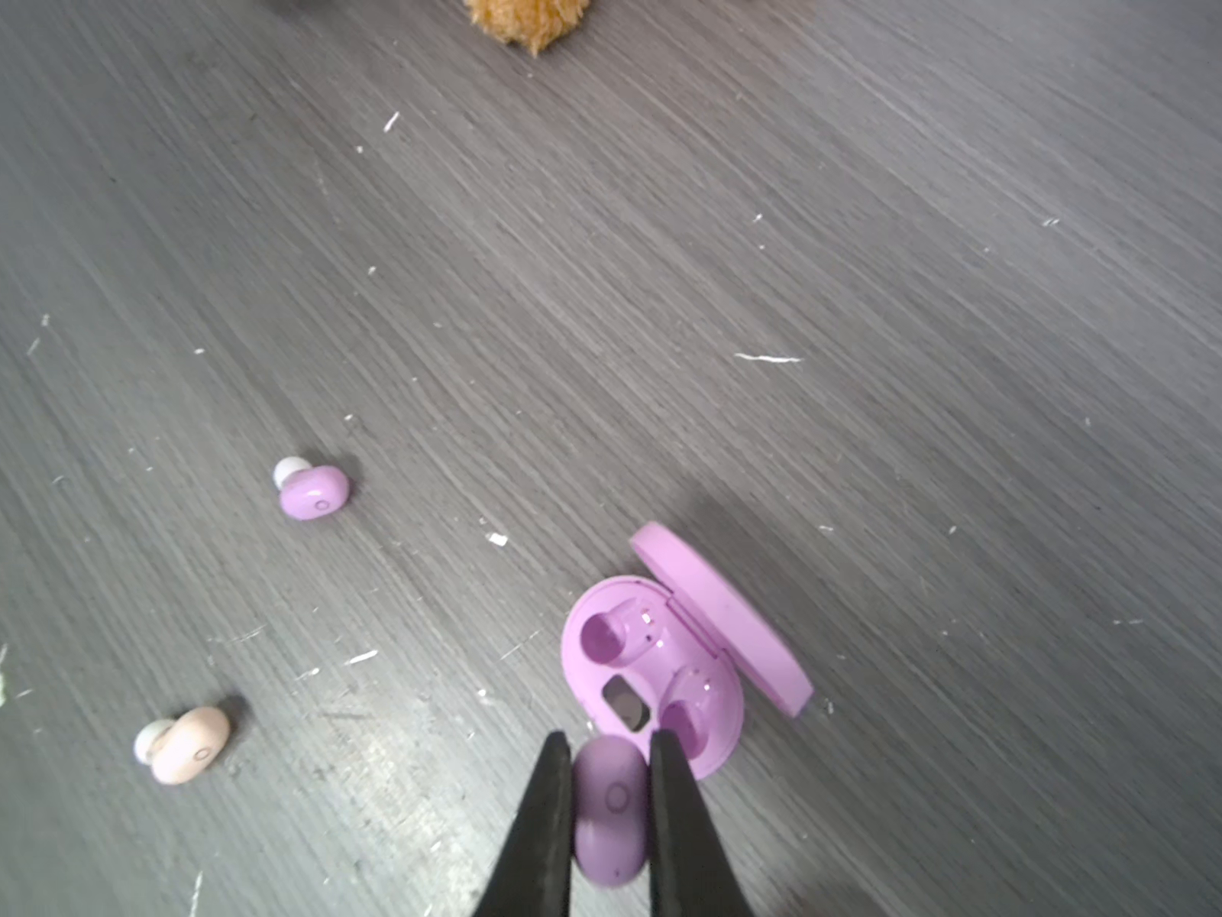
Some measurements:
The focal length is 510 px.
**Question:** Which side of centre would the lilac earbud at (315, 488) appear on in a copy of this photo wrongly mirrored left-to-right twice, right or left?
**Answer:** left

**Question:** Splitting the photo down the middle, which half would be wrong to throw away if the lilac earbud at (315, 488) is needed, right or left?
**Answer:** left

